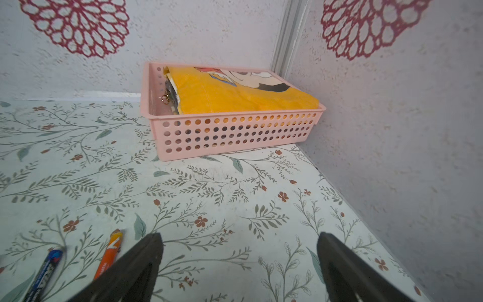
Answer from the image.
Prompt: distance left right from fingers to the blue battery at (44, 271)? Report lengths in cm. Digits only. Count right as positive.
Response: -17

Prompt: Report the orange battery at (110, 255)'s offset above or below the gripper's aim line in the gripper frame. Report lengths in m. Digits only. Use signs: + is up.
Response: -0.07

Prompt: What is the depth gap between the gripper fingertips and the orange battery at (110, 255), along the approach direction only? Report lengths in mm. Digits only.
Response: 39

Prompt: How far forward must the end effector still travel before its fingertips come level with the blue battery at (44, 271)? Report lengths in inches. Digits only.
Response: 1

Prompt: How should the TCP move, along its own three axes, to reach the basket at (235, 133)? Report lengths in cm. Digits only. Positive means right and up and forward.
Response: [-1, -2, 21]

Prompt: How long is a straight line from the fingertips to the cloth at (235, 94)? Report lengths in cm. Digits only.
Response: 24

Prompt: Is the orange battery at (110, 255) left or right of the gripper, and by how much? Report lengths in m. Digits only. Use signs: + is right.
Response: -0.13

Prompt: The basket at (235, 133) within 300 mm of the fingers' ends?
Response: yes

